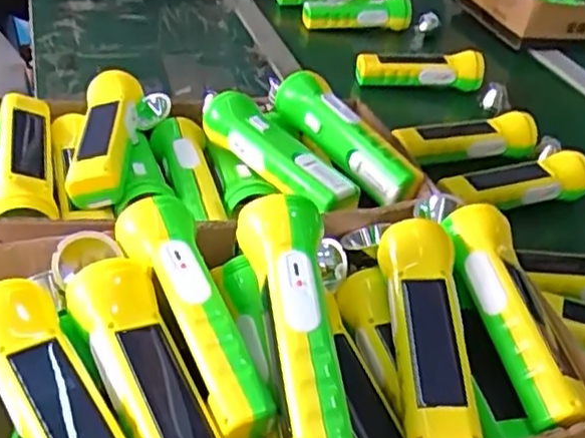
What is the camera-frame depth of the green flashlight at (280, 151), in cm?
60.2
